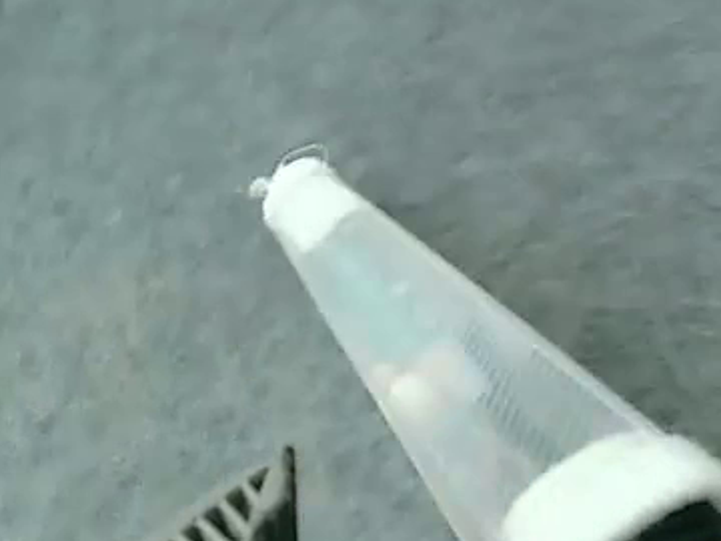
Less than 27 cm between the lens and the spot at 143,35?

No

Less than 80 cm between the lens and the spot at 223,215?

Yes

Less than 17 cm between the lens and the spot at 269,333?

No

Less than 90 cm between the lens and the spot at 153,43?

Yes

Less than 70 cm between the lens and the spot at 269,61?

Yes

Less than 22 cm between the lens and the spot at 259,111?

No

